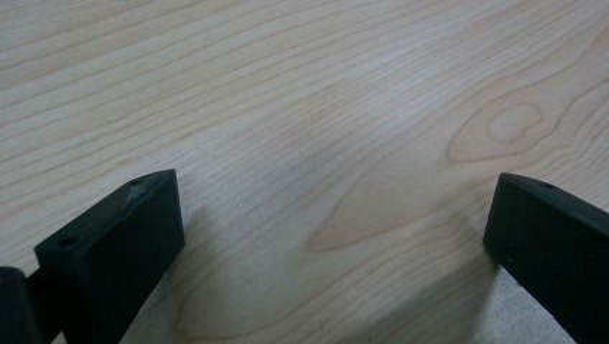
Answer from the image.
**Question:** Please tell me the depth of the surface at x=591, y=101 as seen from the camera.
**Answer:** 11.8 cm

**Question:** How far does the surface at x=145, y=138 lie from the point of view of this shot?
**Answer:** 11.1 cm

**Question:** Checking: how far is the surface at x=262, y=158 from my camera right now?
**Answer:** 10.7 cm

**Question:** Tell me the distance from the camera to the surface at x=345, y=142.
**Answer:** 11.0 cm

